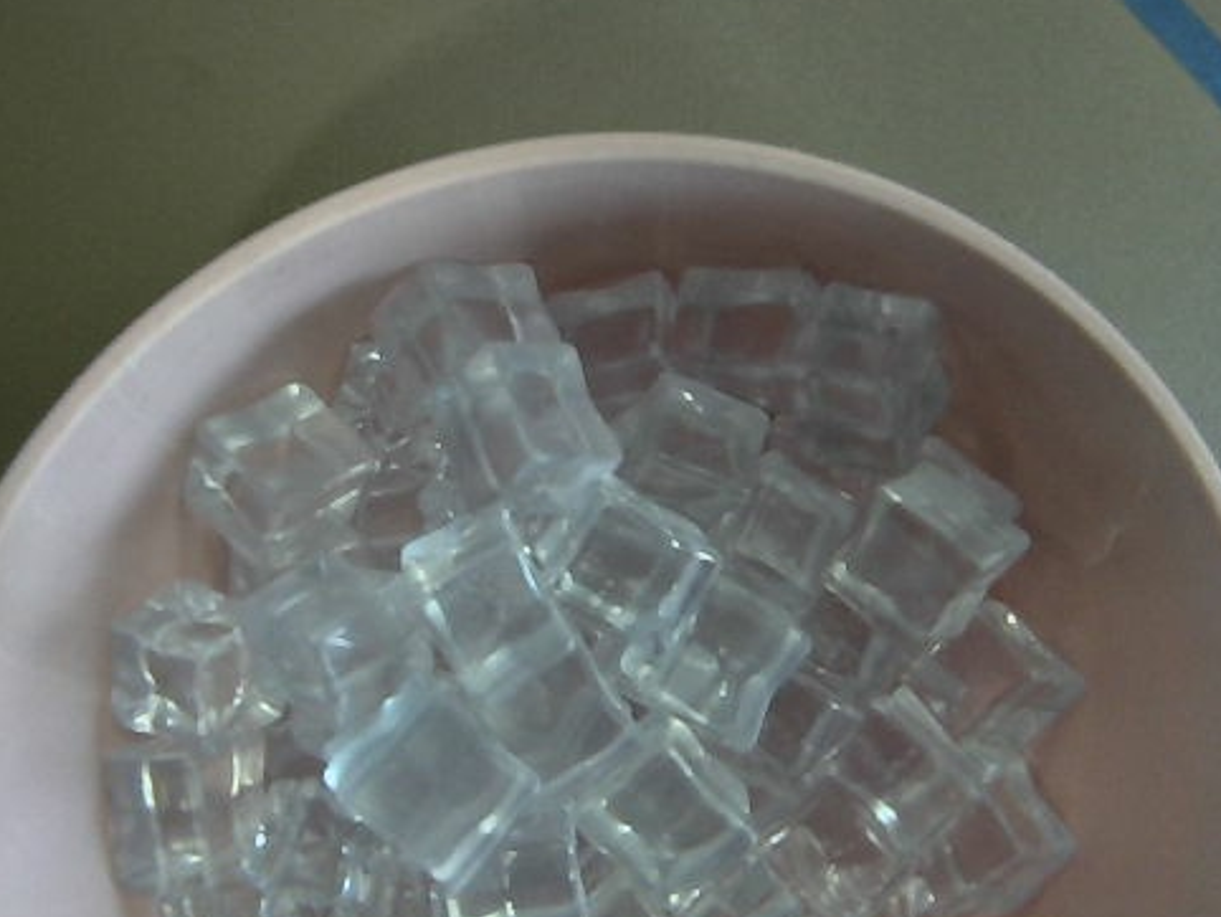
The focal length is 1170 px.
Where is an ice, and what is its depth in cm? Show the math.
Pixel: (279, 464)
Endpoints: (218, 529), (329, 411)
Apparent size = √((329 - 218)² + (529 - 411)²) = 162 px
Actual size ≈ 2.8 cm
Distance = focal length × actual size / apparent size = 1170 × 2.8 / 162 = 20.2 cm
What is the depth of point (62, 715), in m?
0.193
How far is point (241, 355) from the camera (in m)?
0.188
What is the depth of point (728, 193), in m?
0.168
